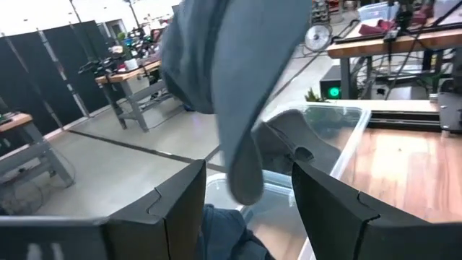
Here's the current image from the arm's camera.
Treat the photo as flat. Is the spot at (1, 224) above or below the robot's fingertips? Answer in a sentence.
In the photo, the spot at (1, 224) is below the robot's fingertips.

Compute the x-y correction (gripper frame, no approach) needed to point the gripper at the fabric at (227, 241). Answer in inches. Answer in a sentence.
It's 0.7 in to the left and 7.5 in down.

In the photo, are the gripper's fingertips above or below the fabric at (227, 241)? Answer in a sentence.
The gripper's fingertips appear above the fabric at (227, 241) in the photo.

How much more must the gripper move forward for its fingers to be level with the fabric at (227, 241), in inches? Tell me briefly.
5.9 in.

